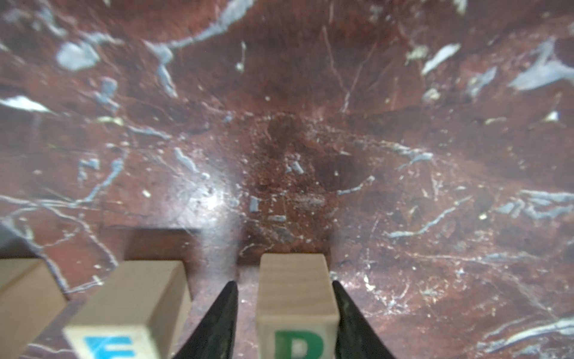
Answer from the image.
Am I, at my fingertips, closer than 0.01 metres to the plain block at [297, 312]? No
